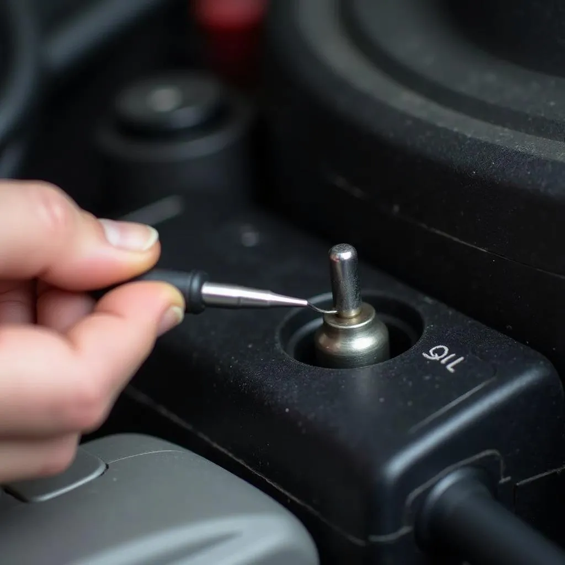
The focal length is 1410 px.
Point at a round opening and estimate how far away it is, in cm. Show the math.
Location: (384, 309)
Edges: (278, 334), (421, 320)
Span in pixels = √((421 - 278)² + (334 - 320)²) = 144 px
Physical span ≈ 4.0 cm
Depth = focal length × physical span / span in pixels = 1410 × 4.0 / 144 = 39.2 cm
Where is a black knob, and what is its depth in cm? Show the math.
Location: (169, 104)
Edges: (115, 112), (224, 97)
Span in pixels = √((224 - 115)² + (112 - 97)²) = 110 px
Physical span ≈ 3.8 cm
Depth = focal length × physical span / span in pixels = 1410 × 3.8 / 110 = 48.7 cm
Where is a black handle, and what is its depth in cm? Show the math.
Location: (177, 280)
Edges: (92, 292), (201, 288)
Span in pixels = √((201 - 92)² + (292 - 288)²) = 109 px
Physical span ≈ 2.9 cm
Depth = focal length × physical span / span in pixels = 1410 × 2.9 / 109 = 37.5 cm
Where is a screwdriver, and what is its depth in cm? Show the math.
Location: (218, 292)
Edges: (94, 292), (335, 311)
Span in pixels = √((335 - 94)² + (311 - 292)²) = 242 px
Physical span ≈ 6.6 cm
Depth = focal length × physical span / span in pixels = 1410 × 6.6 / 242 = 38.5 cm
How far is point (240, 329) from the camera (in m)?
0.396
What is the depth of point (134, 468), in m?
0.359
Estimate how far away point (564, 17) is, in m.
0.404
